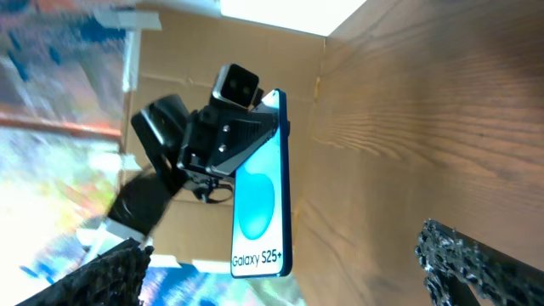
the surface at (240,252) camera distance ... 227 millimeters.
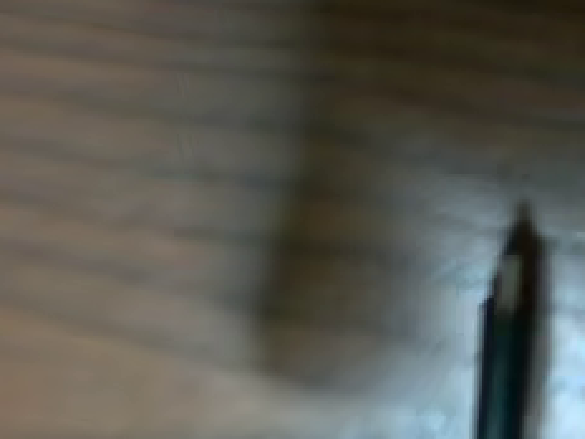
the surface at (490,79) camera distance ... 96 millimeters.
